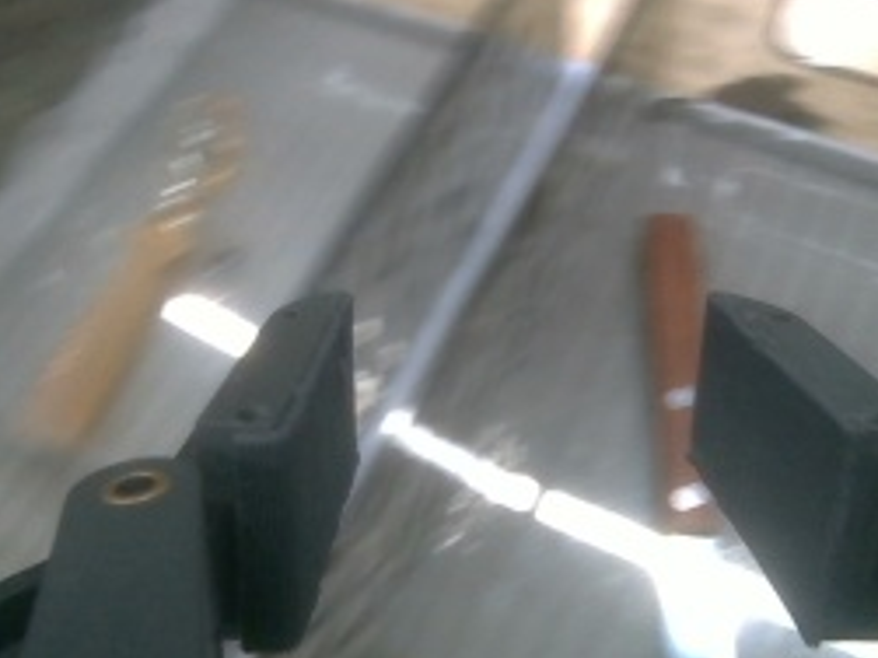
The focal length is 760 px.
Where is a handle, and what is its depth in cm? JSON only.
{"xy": [673, 257], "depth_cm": 23.2}
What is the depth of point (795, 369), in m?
0.079
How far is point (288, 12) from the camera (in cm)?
31.6
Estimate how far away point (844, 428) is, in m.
0.070
